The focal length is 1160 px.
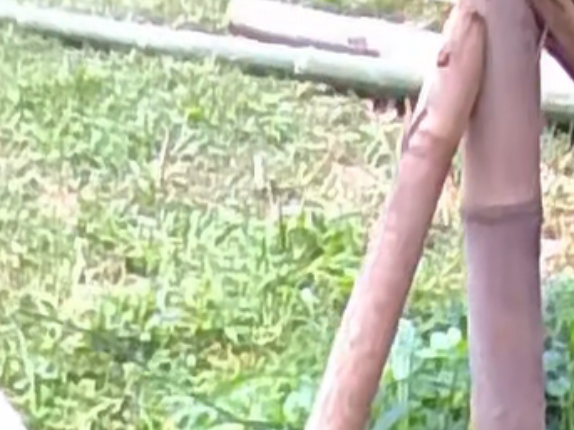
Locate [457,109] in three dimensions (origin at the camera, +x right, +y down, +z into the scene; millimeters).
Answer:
(113, -70, 768)

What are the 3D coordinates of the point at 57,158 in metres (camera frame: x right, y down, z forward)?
(-0.335, -0.083, 1.739)

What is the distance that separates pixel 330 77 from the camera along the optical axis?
195.4 cm

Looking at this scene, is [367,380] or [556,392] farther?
[556,392]

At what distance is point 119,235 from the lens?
147.8cm

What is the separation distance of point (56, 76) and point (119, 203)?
1.974 feet

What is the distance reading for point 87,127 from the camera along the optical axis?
1822mm

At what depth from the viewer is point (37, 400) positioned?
1.10m

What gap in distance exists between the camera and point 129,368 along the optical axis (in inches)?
45.05

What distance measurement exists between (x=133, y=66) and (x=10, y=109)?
290 millimetres

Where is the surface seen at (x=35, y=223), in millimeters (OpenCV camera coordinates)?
(-324, 12, 1533)

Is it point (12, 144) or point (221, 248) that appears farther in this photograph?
point (12, 144)

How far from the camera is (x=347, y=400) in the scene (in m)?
0.76

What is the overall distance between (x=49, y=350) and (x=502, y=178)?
57.9 centimetres

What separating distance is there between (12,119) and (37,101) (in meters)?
0.10

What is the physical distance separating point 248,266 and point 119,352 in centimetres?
22.8

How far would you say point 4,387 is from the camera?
112.6cm

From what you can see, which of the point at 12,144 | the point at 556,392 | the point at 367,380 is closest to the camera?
the point at 367,380

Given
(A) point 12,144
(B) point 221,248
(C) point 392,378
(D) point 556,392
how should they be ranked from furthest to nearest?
(A) point 12,144 > (B) point 221,248 > (D) point 556,392 > (C) point 392,378

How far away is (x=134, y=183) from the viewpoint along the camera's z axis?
64.69 inches

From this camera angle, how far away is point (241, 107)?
1840mm

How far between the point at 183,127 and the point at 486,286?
1.06 m

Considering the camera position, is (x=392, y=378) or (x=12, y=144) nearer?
(x=392, y=378)
